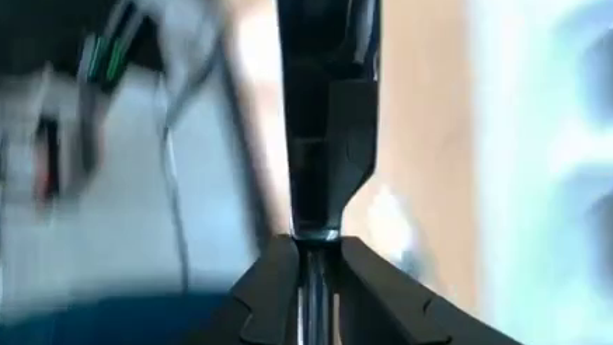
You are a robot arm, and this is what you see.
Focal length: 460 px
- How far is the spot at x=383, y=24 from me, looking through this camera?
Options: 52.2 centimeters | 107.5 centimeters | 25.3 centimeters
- 25.3 centimeters
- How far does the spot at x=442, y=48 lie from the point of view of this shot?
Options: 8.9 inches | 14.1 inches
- 8.9 inches
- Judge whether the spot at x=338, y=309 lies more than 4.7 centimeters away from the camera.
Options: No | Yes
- Yes
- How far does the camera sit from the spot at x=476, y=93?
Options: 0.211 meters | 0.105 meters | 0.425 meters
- 0.211 meters
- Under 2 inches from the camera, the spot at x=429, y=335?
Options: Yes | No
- No
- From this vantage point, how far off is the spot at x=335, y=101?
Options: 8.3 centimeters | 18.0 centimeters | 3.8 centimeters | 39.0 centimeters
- 8.3 centimeters
